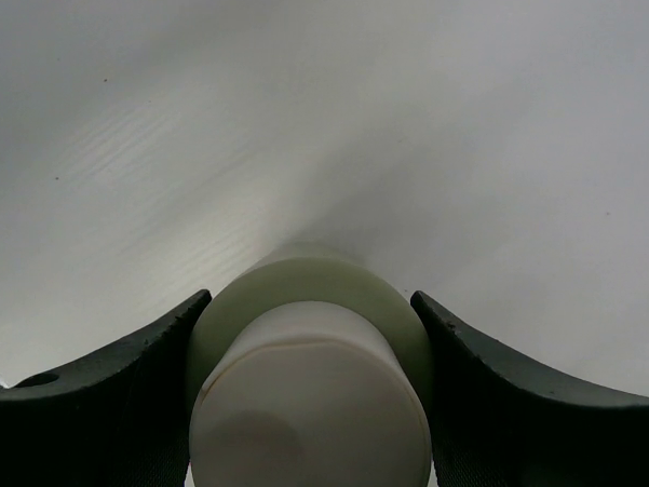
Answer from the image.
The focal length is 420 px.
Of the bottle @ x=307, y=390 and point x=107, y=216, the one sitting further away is point x=107, y=216.
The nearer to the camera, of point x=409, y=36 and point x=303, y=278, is point x=303, y=278.
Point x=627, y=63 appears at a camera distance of 0.238 meters.
